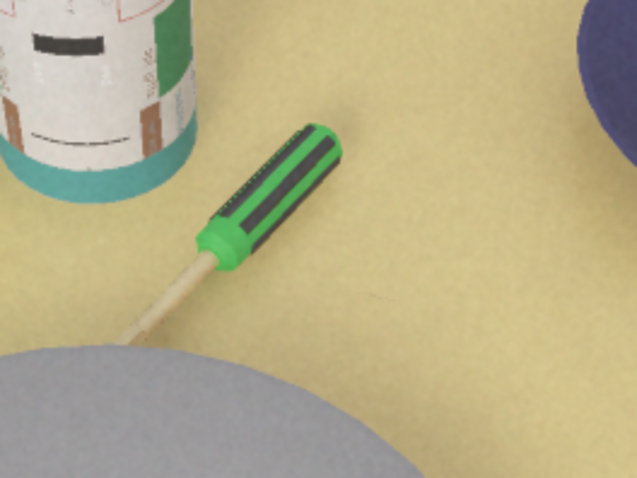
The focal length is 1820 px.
Q1. From this vantage point, how far off is the screwdriver @ column 247, row 218?
A1. 53.3 cm

Q2. How far does the surface at column 199, row 59 lie from the point of view of this shot?
A2. 59.9 cm

Q3. Quick one: depth of the surface at column 6, row 119?
A3. 54.4 cm

Q4. Give me the range from the camera to the surface at column 54, row 247.
A4. 54.5 cm

Q5. If you stretched a string from the surface at column 199, row 59 straight to the screwdriver @ column 247, row 218, how long would it be?
A5. 8.6 cm

Q6. Estimate depth: the surface at column 131, row 8.
A6. 50.4 cm

Q7. What's the 3D distance the surface at column 54, row 247 to the surface at column 6, row 119?
A7. 4.0 cm

Q8. Is the surface at column 375, row 457 less than 20 cm out from the lens?
A8. Nope

